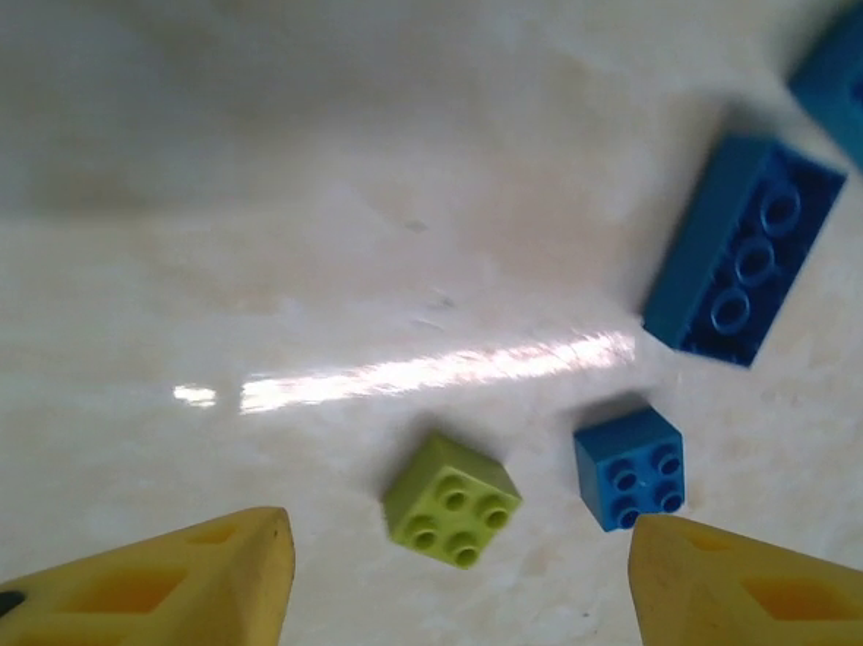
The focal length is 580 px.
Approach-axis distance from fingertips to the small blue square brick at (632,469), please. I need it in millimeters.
80 mm.
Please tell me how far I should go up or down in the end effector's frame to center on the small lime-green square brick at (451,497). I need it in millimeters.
51 mm down.
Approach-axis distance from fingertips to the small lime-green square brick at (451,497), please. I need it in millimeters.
66 mm.
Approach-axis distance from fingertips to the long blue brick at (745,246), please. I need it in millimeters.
90 mm.
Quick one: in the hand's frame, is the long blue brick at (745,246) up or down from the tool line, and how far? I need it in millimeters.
21 mm up.
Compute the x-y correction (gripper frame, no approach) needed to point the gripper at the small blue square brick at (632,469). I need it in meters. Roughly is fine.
0.06 m to the right, then 0.05 m down.
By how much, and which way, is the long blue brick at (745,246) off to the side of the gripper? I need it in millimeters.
81 mm to the right.
